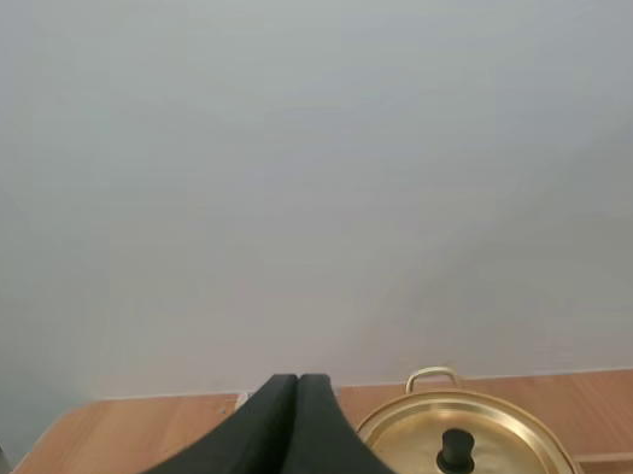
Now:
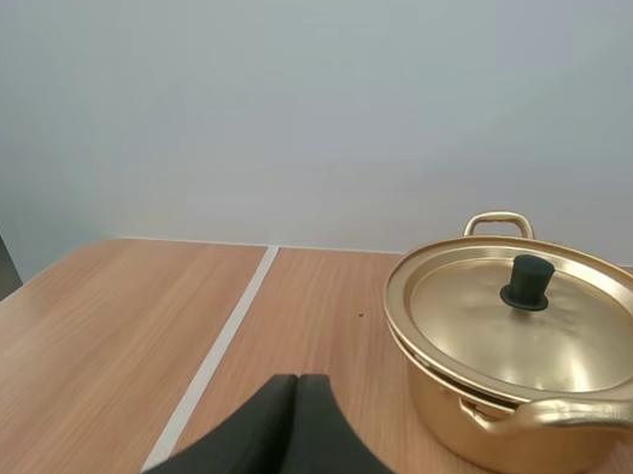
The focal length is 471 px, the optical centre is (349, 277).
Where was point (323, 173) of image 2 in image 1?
[281, 328]
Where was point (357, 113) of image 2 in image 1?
[304, 281]
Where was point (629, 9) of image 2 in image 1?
[510, 190]
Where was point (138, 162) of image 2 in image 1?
[112, 335]
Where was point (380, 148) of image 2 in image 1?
[327, 305]
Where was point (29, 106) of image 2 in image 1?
[8, 300]
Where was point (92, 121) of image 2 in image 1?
[68, 306]
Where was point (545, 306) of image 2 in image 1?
[472, 469]
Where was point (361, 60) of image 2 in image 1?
[302, 242]
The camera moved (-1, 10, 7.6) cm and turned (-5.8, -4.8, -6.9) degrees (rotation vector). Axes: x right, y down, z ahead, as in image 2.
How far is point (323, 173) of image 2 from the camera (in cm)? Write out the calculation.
Same point in image 1: (281, 328)
Lens distortion: small
Without the rotation = (281, 328) rotated by (5.8, 4.8, 6.9) degrees = (318, 274)
Shift in y = 274 − 173 = 101 px
Pixels from centre = 274 − 277 = -3 px
Depth = (focal length × move down − pixels from centre × move ahead) ÷ shift = (471 × 10 − (-3) × 7.6) ÷ 101 = (4710 − (-22.8)) ÷ 101 = 4732.8 ÷ 101 = 46.9 cm
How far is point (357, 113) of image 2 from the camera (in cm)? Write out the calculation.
Same point in image 1: (304, 281)
Lens distortion: small
Without the rotation = (304, 281) rotated by (5.8, 4.8, 6.9) degrees = (346, 230)
Shift in y = 230 − 113 = 117 px
Pixels from centre = 230 − 277 = -47 px
Depth = (focal length × move down − pixels from centre × move ahead) ÷ shift = (471 × 10 − (-47) × 7.6) ÷ 117 = (4710 − (-357.2)) ÷ 117 = 5067.2 ÷ 117 = 43.3 cm
